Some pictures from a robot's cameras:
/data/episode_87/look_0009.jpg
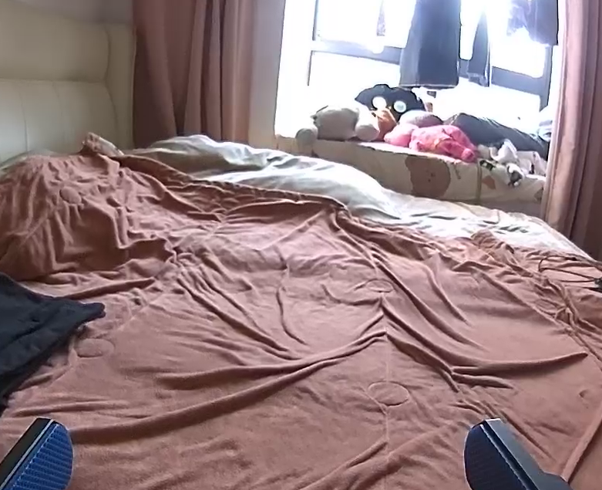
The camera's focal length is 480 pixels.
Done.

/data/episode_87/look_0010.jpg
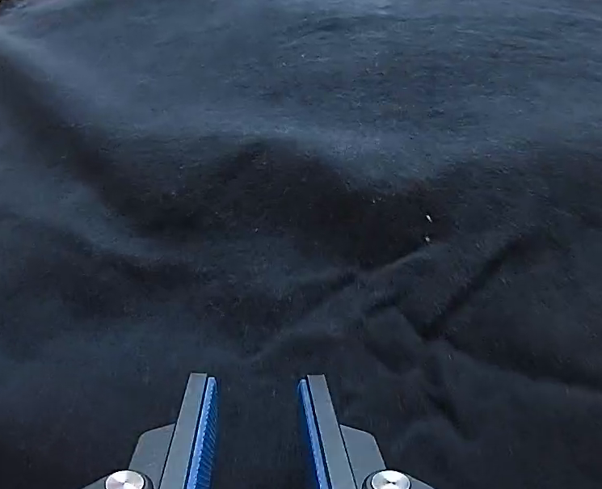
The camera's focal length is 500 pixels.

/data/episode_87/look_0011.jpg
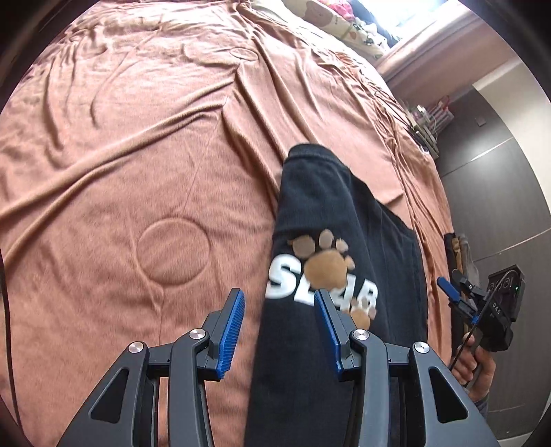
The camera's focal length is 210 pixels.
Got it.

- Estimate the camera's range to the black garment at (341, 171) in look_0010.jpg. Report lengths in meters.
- 0.16 metres
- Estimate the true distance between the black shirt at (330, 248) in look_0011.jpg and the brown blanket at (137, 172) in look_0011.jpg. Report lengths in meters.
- 0.18 metres
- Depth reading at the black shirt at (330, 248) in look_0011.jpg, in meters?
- 0.18 metres
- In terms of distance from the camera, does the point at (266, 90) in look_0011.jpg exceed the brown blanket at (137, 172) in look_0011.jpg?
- yes
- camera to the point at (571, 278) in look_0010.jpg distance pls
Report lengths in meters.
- 0.14 metres
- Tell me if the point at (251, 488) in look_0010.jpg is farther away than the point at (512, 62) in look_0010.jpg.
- no
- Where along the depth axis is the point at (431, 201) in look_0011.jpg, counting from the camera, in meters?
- 0.51 metres
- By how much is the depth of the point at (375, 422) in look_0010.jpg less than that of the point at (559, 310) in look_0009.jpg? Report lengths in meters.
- 0.76 metres
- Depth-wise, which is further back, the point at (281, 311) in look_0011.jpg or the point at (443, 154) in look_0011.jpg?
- the point at (443, 154) in look_0011.jpg
